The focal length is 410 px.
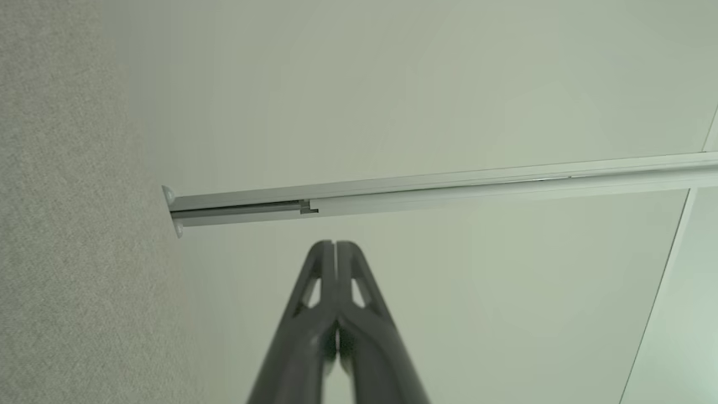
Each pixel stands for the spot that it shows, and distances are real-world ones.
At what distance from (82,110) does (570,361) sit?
3.787 ft

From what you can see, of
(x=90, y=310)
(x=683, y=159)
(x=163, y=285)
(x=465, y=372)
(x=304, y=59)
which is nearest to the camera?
(x=90, y=310)

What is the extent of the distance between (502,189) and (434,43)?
0.308m

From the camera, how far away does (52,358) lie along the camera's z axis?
0.646ft

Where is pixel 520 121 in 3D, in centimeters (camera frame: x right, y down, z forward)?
(28.9, -14.5, 75.0)

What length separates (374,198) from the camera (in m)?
0.786

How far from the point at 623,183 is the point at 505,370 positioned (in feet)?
1.731

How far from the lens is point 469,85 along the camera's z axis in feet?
2.329

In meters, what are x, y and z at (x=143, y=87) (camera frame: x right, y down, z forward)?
(-0.344, -0.183, 0.646)

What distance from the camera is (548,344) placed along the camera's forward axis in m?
0.998

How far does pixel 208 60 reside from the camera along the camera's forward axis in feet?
2.105

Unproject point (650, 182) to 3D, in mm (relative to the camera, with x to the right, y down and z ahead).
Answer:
(566, -38, 805)

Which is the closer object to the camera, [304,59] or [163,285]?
[163,285]

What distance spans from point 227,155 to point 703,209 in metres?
0.978

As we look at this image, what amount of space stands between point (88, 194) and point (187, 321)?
0.198 meters

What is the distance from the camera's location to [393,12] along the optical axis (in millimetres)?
645

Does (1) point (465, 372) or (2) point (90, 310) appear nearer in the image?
(2) point (90, 310)

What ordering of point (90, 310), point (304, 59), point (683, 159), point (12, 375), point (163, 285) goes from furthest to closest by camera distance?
point (683, 159) > point (304, 59) > point (163, 285) > point (90, 310) > point (12, 375)

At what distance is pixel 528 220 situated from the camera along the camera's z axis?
2.762ft

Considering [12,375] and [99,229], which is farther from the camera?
[99,229]

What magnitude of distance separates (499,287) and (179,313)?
0.714 metres

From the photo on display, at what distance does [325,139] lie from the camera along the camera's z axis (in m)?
0.722

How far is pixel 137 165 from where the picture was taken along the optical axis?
0.340m
